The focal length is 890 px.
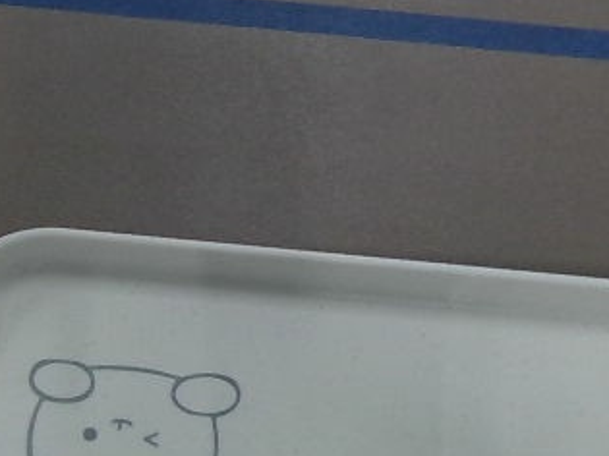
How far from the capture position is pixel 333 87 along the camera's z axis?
284 millimetres

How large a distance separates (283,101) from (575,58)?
3.69 inches

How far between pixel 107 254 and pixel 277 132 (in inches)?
2.57

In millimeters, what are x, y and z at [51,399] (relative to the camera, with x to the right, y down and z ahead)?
(-72, 49, 247)

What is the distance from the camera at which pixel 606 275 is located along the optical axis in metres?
0.275

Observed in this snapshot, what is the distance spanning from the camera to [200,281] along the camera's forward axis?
0.259m

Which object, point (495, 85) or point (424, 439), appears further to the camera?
point (495, 85)

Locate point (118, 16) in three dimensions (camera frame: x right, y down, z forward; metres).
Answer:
(-0.059, -0.068, 0.285)

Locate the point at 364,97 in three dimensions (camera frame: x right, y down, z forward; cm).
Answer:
(1.8, -4.1, 28.4)

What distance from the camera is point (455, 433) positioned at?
0.838 feet

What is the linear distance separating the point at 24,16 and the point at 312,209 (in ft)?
0.364

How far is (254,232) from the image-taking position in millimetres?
269

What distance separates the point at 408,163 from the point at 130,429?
0.116 metres

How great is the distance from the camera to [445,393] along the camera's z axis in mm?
258

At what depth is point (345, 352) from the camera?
10.18 inches

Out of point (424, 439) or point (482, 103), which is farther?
point (482, 103)

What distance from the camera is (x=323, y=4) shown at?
0.292 m

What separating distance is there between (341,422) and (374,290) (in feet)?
0.129

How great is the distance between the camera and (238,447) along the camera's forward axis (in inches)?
9.79

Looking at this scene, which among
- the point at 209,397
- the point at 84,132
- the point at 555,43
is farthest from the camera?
the point at 555,43

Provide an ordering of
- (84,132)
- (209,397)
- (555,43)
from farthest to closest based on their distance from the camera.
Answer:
(555,43), (84,132), (209,397)

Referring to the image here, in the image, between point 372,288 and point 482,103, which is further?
point 482,103

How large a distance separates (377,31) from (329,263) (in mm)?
80
